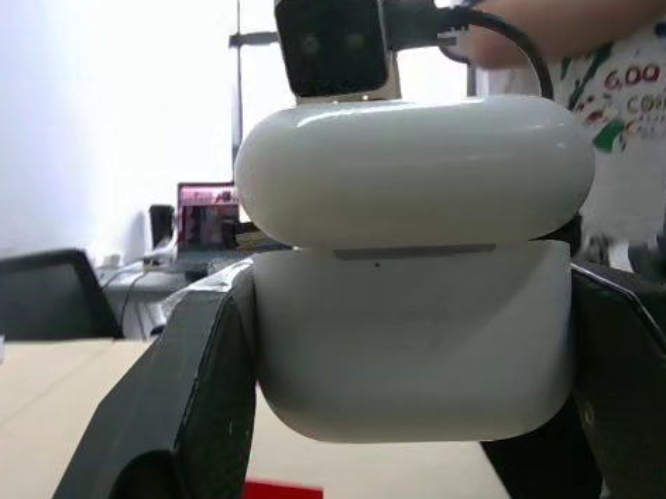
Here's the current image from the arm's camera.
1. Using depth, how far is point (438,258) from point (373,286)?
11 mm
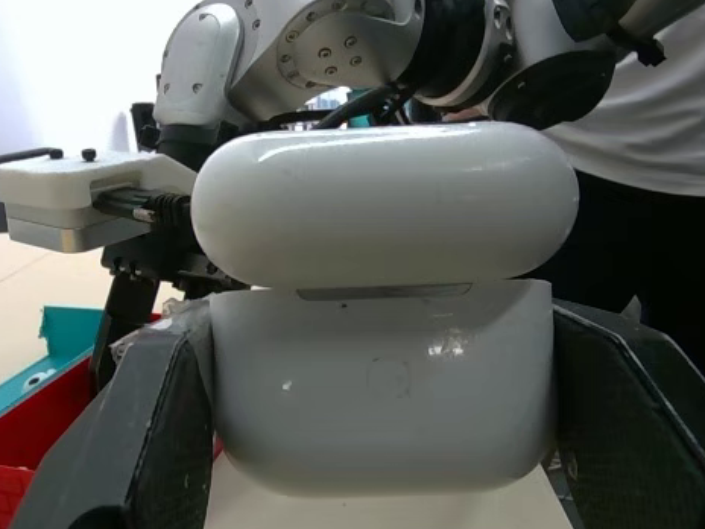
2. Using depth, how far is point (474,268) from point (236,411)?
39 mm
